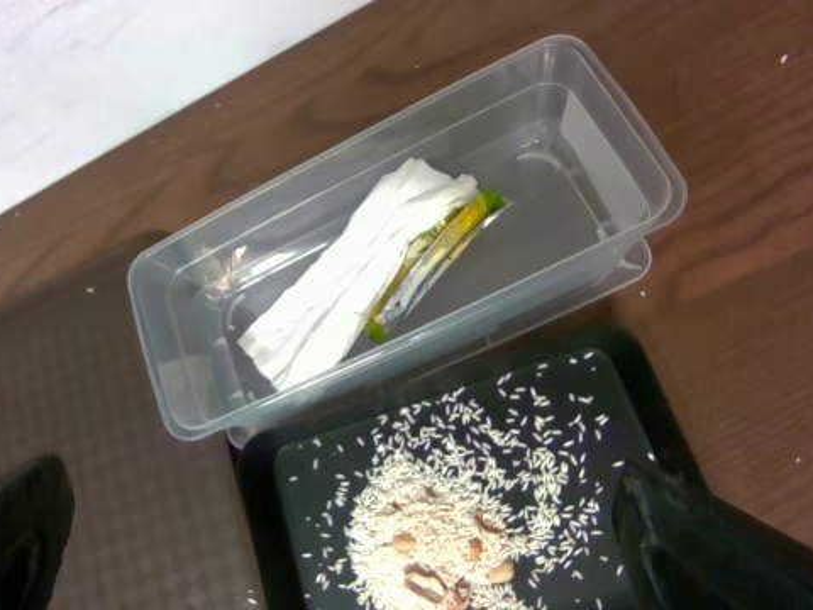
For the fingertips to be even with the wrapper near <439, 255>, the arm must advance 11.5 inches.
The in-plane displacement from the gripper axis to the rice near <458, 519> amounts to 3.1 inches right and 8.2 inches down.
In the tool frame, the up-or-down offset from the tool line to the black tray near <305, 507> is 8.9 inches down.
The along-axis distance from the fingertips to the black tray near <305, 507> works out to 8.9 inches.
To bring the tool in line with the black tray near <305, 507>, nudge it left.
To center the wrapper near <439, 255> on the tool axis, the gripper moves 2.8 inches right and 2.3 inches down.
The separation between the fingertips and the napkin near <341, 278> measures 12.5 inches.
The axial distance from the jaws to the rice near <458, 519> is 7.8 inches.
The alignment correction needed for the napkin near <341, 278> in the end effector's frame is 0.1 inches right and 3.2 inches down.
